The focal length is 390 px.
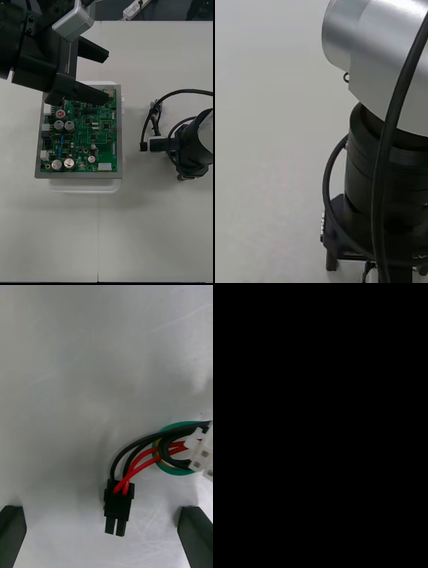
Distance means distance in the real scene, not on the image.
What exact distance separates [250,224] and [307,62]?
0.340m

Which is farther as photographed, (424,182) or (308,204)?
(308,204)

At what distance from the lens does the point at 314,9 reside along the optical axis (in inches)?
32.90

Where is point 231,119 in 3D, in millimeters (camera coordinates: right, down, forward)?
(-131, -29, 584)

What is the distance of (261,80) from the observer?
25.78 inches

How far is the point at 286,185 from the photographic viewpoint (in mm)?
493

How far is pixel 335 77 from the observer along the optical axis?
66.2cm

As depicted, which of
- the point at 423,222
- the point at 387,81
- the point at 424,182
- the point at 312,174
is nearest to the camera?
the point at 387,81

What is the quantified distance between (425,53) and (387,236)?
0.150 metres

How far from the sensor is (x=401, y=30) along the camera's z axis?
220 millimetres

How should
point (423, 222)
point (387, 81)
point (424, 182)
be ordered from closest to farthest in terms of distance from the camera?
point (387, 81) < point (424, 182) < point (423, 222)

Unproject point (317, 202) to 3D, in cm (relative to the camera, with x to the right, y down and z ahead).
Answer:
(-0.5, 7.6, 47.3)

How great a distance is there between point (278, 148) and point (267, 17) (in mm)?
370

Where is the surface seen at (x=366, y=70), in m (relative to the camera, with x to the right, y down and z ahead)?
(0.027, -0.041, 0.239)

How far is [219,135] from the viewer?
1.839 ft

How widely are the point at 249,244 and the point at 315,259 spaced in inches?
3.03

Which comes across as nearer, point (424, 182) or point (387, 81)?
point (387, 81)

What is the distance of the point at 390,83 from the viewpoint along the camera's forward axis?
0.230 metres

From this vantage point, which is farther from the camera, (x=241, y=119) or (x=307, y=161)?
(x=241, y=119)

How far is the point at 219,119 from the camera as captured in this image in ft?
1.921

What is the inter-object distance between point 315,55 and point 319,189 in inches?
12.05

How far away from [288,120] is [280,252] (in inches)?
8.68

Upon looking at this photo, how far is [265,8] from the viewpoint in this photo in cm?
83.8
